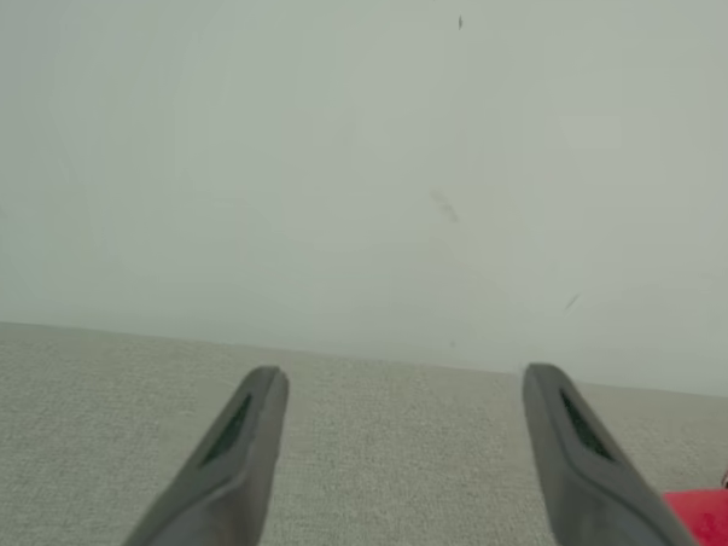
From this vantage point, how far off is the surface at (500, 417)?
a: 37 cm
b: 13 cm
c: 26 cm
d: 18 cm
a
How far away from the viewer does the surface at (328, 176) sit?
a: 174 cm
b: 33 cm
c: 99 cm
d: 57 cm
d
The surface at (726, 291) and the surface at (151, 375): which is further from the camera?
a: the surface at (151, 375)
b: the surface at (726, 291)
b
